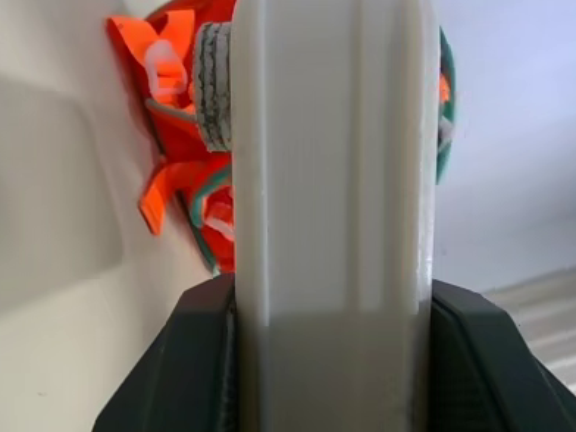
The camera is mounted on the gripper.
Camera-wise, pixel (168, 203) or pixel (131, 391), which is closer?
A: pixel (168, 203)
B: pixel (131, 391)
B: pixel (131, 391)
Could you tell me how far apart pixel (168, 203) and pixel (247, 307) really are?
A: 126 mm
B: 59 mm
C: 580 mm
D: 271 mm
D: 271 mm
How far is pixel (272, 69) from me, looking through this camera?
A: 81 mm
B: 161 mm
C: 40 mm
A: 81 mm
So how far is pixel (318, 275) from pixel (466, 303)?
A: 10 mm
B: 45 mm
C: 21 mm
C: 21 mm
Pixel (272, 69) to pixel (131, 391), how far?
A: 408 mm
B: 197 mm
C: 46 mm
D: 95 mm
C: 46 mm
What's the camera depth reading for pixel (466, 303)?
A: 46 mm
B: 79 mm
B: 79 mm
What's the range from the camera to pixel (410, 155)?
A: 54 mm
B: 37 mm
C: 78 mm
C: 78 mm
From this vantage point, how far off is pixel (247, 307)?
A: 23 mm
B: 12 mm
C: 42 mm
D: 78 mm
D: 78 mm
